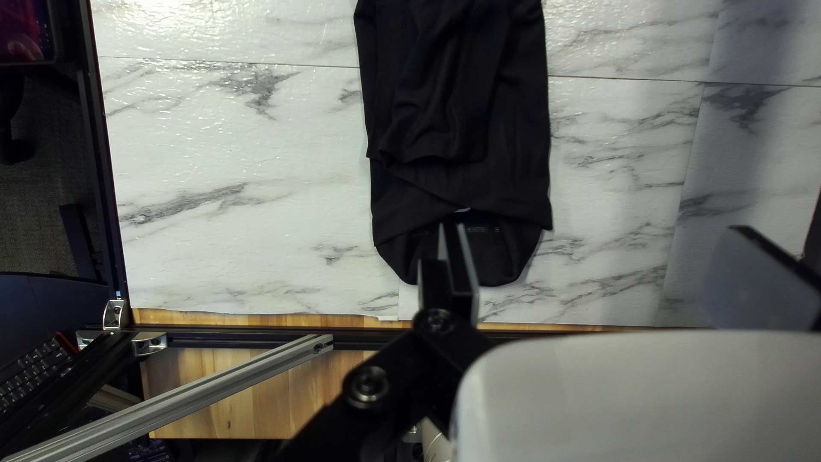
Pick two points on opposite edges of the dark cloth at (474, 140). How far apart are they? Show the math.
Physical size ~ 18.7 cm
Opposite edges: (368, 145), (549, 138)
Apparent size = sqrt((549 - 368)**2 + (145 - 138)**2) = 181 px
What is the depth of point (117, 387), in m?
0.532
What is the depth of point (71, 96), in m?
1.202
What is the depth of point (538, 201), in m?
0.467
